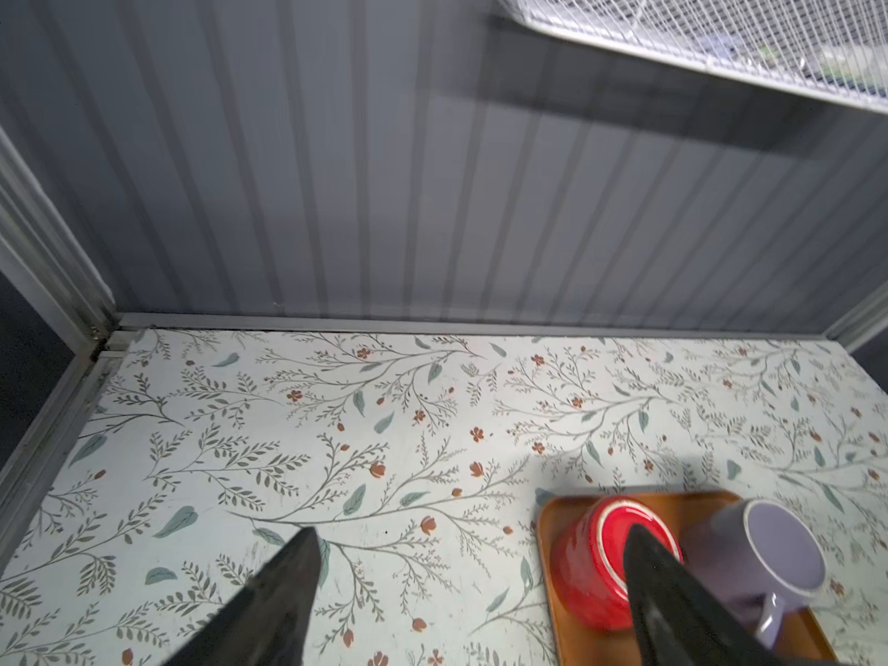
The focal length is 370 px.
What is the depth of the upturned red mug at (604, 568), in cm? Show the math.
Physical size: about 11.0 cm
Opposite edges: (572, 613), (649, 508)
Size in the image = sqrt((649 - 572)^2 + (613 - 508)^2) = 130 px
Depth = focal length * physical size / size in the image = 370 * 11.0 / 130 = 31.3 cm
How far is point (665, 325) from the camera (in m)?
0.650
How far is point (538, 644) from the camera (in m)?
0.322
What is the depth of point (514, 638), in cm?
32.1
